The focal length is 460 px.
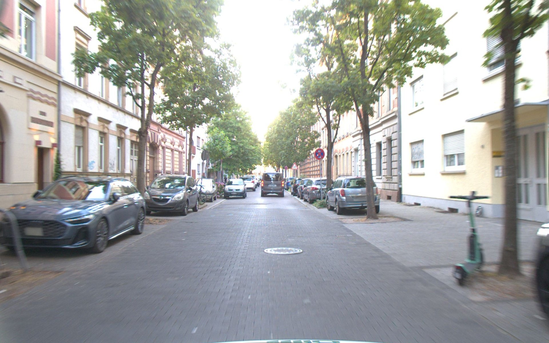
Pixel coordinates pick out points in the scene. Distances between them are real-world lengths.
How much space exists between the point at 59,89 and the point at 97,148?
438 centimetres

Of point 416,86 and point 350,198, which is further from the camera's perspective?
point 416,86

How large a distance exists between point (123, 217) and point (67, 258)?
7.76 ft

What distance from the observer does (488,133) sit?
14.7 metres

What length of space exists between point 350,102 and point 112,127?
13610 millimetres

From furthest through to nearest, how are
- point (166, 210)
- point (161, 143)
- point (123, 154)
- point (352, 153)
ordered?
point (352, 153) > point (161, 143) > point (123, 154) > point (166, 210)

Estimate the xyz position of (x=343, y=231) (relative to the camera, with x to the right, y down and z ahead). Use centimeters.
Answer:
(177, 164, 1267)

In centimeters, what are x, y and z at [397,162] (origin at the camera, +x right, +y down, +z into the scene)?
(625, -31, 2442)

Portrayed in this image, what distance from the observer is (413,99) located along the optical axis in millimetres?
22916

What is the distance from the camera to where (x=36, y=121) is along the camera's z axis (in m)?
15.9

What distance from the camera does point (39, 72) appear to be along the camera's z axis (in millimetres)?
15983

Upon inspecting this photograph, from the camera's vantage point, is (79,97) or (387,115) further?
(387,115)

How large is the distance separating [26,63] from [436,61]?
526 inches

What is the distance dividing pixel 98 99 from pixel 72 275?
16.0m

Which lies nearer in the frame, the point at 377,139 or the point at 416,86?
the point at 416,86

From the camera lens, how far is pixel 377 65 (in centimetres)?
1600

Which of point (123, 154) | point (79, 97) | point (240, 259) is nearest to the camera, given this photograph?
point (240, 259)

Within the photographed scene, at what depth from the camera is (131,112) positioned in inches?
1050

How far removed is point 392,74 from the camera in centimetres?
1745

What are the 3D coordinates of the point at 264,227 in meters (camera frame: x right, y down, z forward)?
(-0.43, 1.60, 13.18)

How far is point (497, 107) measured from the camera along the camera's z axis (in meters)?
14.1

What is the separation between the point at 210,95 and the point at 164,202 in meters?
7.79

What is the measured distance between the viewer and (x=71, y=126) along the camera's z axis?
1870cm
